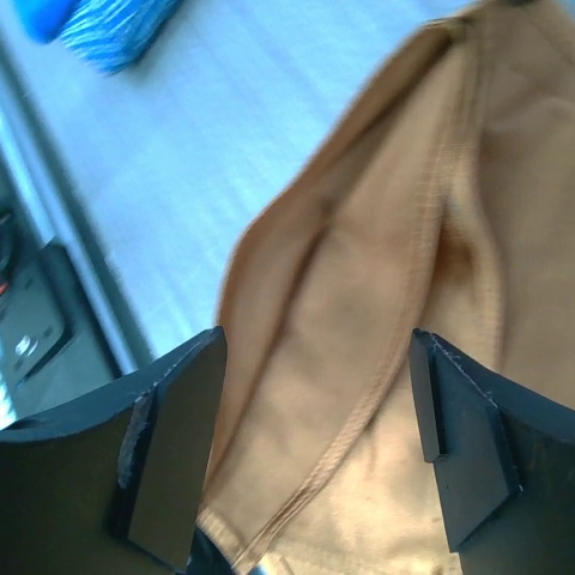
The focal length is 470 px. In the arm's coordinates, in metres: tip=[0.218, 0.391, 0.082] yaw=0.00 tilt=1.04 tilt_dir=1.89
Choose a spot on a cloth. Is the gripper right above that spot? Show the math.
Cloth: at (504, 198)
Where the gripper would land: (380, 340)
Error right in the picture ~ 0.050 m
Error up in the picture ~ 0.057 m
Picture right, in the arm's axes = (cos(yaw), sin(yaw)) = (cos(0.00), sin(0.00)) = (1.000, 0.000)
Picture up, in the arm's axes = (-sin(yaw), cos(yaw)) = (0.000, 1.000)
Move = error right * picture right + error up * picture up = 0.050 * (1.000, 0.000) + 0.057 * (0.000, 1.000) = (0.050, 0.057) m
Target = tip + move = (0.218, 0.391) + (0.050, 0.057) = (0.268, 0.448) m
Length of the move = sqrt(0.050**2 + 0.057**2) = 0.076 m
Lined up (within 0.02 m)? 0.076 >= 0.02, so no
